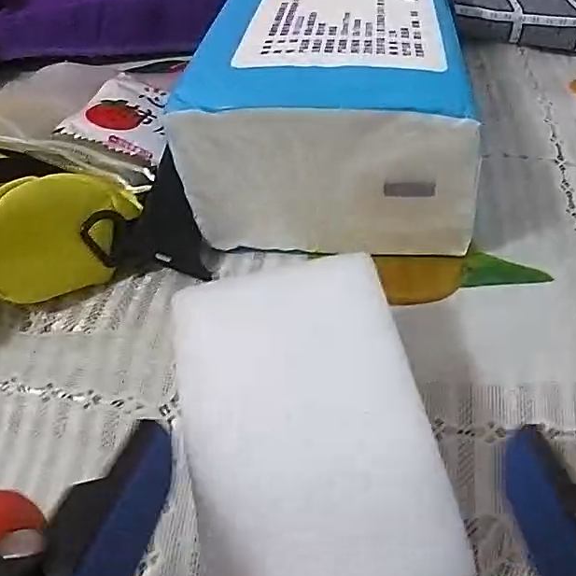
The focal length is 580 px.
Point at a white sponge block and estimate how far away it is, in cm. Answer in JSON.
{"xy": [329, 517], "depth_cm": 10.5}
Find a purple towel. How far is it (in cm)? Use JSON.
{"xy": [54, 11], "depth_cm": 27.8}
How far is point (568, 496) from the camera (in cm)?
8.1
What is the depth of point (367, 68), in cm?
15.7
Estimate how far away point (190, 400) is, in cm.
12.1
